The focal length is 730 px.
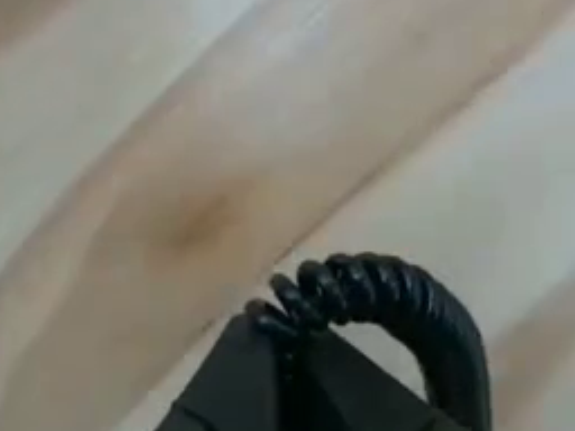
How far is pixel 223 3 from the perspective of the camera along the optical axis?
0.139 meters

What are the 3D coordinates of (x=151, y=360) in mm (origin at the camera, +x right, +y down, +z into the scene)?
(-29, 30, 149)

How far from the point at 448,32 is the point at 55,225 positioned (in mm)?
88

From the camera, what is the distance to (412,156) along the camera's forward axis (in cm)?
15.5

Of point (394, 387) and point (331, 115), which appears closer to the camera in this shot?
point (394, 387)

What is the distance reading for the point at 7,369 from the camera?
0.466ft

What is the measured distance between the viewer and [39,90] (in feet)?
0.438

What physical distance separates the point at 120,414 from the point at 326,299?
0.233 feet

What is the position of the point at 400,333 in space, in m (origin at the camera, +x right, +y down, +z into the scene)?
(0.016, 0.017, 0.108)

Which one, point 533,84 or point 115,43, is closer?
point 115,43

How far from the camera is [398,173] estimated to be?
0.154 metres

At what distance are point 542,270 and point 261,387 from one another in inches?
4.13

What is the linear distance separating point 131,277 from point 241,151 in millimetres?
34

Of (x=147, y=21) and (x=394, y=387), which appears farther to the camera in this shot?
(x=147, y=21)

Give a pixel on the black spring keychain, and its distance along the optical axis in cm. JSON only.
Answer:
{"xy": [400, 297], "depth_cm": 10.6}

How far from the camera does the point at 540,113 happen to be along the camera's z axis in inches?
6.29

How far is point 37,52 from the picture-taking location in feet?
0.433

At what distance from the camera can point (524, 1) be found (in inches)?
6.05
